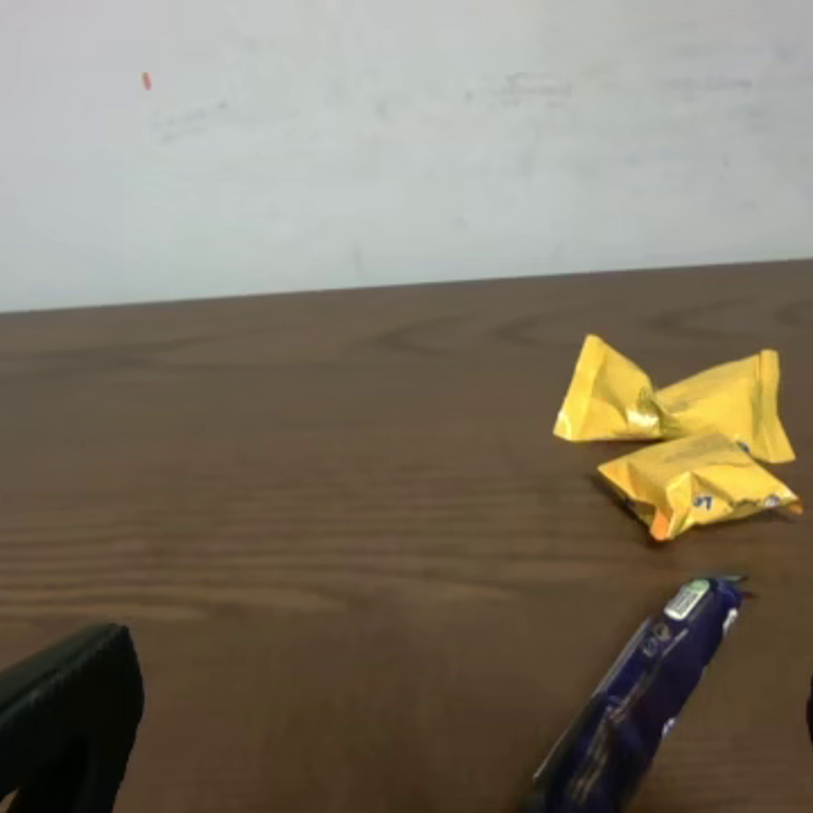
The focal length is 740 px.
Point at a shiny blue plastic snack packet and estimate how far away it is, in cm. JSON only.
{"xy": [601, 757], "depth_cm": 21.6}
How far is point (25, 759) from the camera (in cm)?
7.4
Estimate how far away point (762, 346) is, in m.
0.487
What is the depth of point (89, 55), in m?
0.514
